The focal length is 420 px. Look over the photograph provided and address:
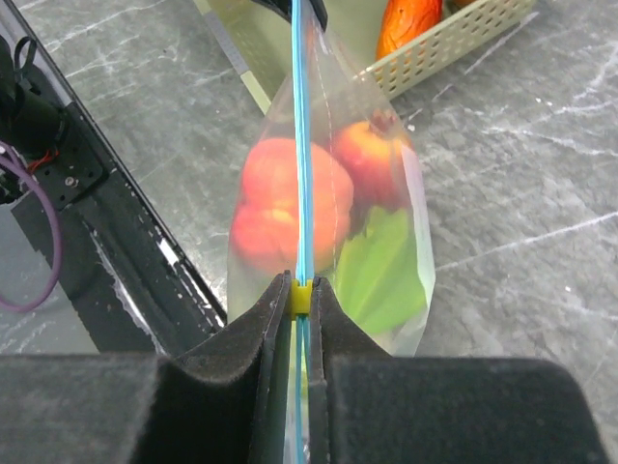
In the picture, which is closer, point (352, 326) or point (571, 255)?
point (352, 326)

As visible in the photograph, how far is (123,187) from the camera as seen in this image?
1.509 ft

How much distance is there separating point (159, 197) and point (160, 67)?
0.162m

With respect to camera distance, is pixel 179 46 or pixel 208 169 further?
pixel 179 46

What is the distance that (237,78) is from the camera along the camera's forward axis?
0.466m

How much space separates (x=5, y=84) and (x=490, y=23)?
1.468ft

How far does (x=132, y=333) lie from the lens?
0.414 metres

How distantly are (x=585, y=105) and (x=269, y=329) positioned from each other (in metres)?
0.418

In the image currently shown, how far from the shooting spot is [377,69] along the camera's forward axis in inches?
13.46

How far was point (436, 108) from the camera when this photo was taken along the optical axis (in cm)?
41.0

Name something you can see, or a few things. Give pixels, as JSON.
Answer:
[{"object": "shared zipper", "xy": [300, 145]}]

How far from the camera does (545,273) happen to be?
0.356 metres

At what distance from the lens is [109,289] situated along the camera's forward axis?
1.414 ft

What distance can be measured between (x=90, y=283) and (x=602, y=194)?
499 mm

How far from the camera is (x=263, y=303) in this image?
0.111 meters

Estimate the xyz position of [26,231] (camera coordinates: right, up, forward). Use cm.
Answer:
(-31.3, 0.1, 46.8)

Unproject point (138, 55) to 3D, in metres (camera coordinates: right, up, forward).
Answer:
(-0.204, 0.211, 0.502)

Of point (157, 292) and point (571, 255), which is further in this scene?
point (157, 292)
